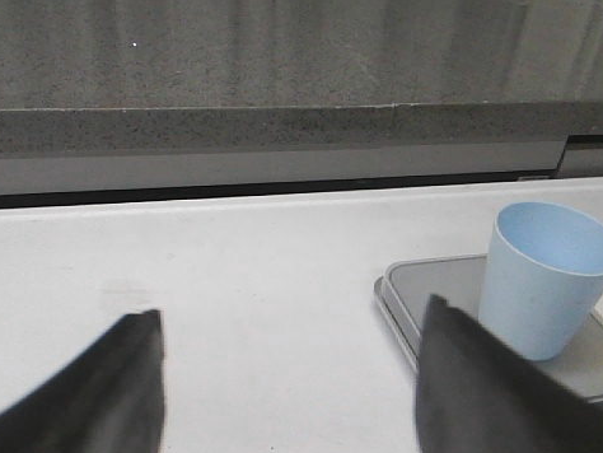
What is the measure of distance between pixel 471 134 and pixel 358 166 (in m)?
0.116

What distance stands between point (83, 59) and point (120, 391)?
573mm

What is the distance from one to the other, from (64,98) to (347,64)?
0.292 meters

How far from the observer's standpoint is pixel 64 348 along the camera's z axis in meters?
0.431

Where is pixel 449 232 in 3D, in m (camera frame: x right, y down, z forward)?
(0.139, 0.005, 0.591)

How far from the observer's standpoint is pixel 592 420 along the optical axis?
0.261ft

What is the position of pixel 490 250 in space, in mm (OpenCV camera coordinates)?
(119, 15, 397)

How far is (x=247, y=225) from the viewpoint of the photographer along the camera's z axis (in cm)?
56.9

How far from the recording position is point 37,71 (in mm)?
564

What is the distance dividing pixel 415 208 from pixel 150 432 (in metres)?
0.539

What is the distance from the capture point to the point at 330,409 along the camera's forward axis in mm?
411

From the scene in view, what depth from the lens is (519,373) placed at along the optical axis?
3.58 inches

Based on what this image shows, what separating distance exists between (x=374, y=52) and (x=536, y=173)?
0.224m

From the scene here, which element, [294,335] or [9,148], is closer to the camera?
[294,335]

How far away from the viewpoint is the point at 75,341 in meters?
0.436

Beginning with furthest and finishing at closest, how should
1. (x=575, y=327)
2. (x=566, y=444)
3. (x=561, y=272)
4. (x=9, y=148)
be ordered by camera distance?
(x=9, y=148), (x=575, y=327), (x=561, y=272), (x=566, y=444)

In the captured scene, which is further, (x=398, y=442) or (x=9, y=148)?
(x=9, y=148)

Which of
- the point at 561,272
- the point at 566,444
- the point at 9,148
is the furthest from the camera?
the point at 9,148

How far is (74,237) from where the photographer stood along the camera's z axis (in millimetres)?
530

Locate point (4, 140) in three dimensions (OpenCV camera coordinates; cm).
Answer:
(-24.5, -7.1, 51.1)

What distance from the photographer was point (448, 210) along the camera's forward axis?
24.52 inches

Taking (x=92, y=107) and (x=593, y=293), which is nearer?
(x=593, y=293)

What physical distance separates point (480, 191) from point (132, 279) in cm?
37.2
